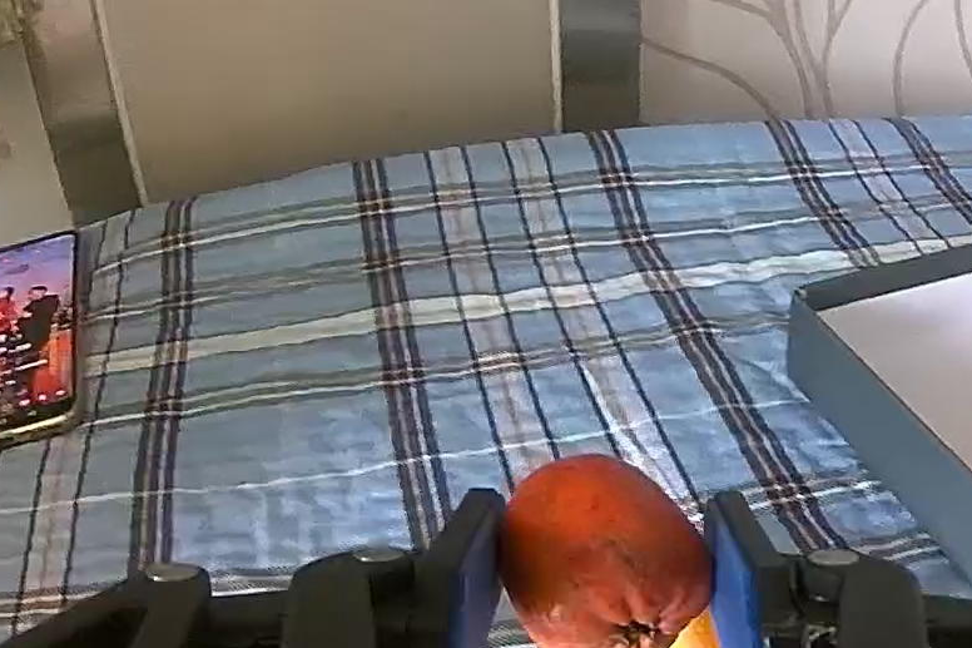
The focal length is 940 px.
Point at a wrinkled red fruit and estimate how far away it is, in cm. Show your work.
Pixel: (605, 563)
Opposite edges: (525, 478), (666, 647)
Size in pixels = sqrt((666 - 525)**2 + (647 - 478)**2) = 220 px
Real size ~ 3.3 cm
Depth = focal length * real size / size in pixels = 940 * 3.3 / 220 = 14.1 cm
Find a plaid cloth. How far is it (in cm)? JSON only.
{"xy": [320, 354], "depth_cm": 39.7}
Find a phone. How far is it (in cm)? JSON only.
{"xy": [14, 326], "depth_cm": 39.8}
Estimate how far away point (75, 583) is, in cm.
28.8
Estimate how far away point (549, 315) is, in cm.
42.3
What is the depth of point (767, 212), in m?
0.494
